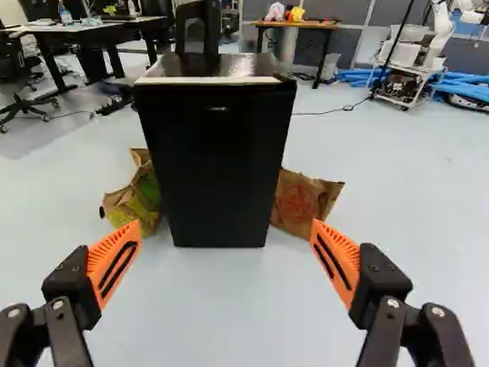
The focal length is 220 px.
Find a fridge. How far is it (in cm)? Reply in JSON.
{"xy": [214, 151], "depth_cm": 72.1}
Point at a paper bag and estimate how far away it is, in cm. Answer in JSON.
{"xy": [139, 194], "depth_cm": 111.2}
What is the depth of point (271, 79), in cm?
61.8
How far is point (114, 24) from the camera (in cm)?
177.7
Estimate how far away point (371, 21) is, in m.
2.611
